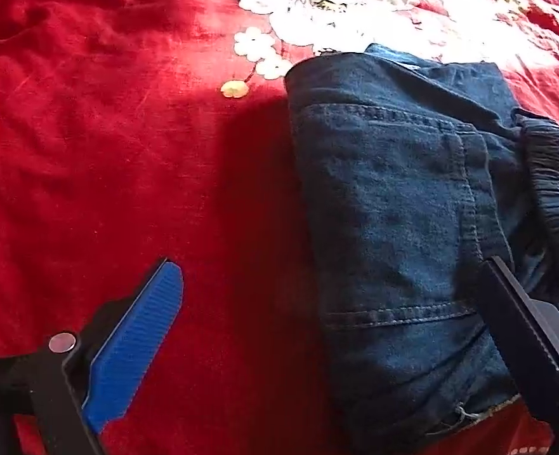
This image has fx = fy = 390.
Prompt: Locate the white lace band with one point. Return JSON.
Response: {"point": null}

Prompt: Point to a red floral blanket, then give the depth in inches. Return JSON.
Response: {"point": [73, 136], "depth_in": 7}

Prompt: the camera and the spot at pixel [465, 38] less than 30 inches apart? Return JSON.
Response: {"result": true}

